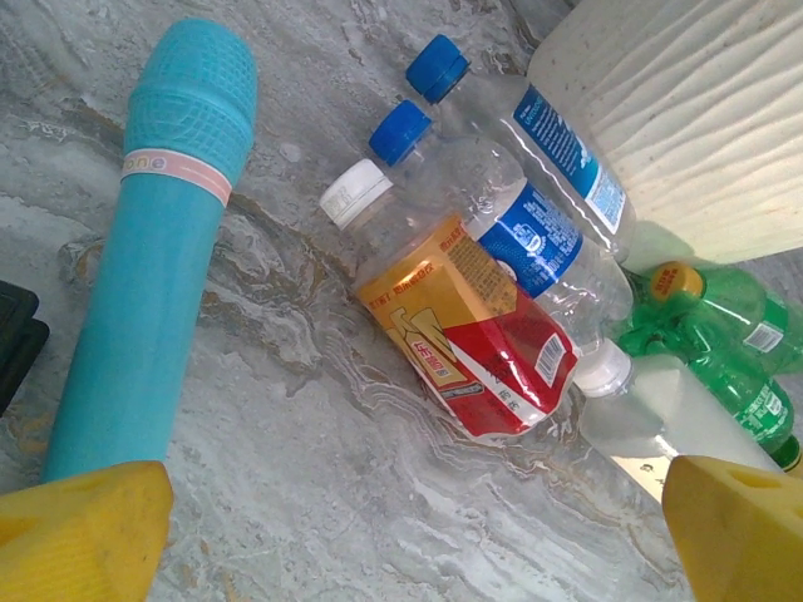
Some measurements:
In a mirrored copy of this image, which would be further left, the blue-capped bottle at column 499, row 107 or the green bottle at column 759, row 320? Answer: The green bottle
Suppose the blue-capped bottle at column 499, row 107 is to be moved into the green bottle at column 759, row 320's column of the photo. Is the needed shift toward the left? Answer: No
